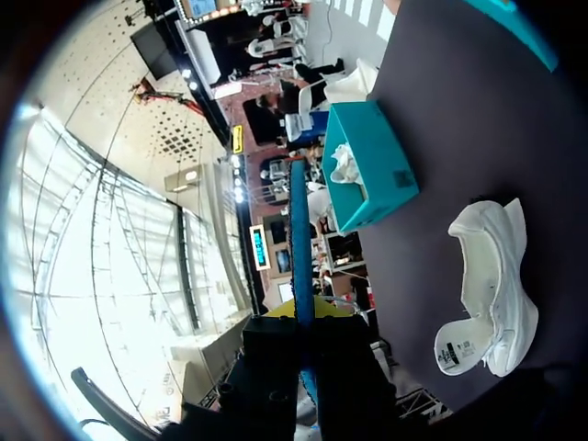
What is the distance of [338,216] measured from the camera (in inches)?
29.31

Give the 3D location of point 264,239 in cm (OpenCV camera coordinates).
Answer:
(-173.9, 53.0, 762.6)

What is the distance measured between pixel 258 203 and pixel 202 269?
341.4 cm

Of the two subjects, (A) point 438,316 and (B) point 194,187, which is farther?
(B) point 194,187

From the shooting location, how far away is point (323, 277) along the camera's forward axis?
2957mm

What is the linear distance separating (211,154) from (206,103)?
1982 millimetres

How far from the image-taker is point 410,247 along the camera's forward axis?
491 mm

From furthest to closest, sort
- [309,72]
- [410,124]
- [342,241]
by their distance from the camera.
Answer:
1. [342,241]
2. [309,72]
3. [410,124]

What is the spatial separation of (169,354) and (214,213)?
5126 mm

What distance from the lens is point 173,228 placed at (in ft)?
18.889

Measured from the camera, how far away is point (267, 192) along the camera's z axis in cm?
733.9

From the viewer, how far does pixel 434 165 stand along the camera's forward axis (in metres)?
0.323

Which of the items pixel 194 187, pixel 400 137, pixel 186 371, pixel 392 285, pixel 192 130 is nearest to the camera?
pixel 400 137

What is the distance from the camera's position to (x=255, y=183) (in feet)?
23.285

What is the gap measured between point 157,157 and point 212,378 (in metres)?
7.473

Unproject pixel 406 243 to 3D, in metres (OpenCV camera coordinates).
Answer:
(0.288, 0.049, 0.510)

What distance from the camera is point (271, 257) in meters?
7.559

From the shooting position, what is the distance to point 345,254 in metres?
2.777

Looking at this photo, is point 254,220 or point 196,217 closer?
point 196,217

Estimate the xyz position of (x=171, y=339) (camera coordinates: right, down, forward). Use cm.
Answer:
(-404.3, 336.7, 393.2)

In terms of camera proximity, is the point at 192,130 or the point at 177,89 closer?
the point at 177,89

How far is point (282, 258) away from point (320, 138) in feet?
15.697

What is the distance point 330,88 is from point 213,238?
6.559 meters
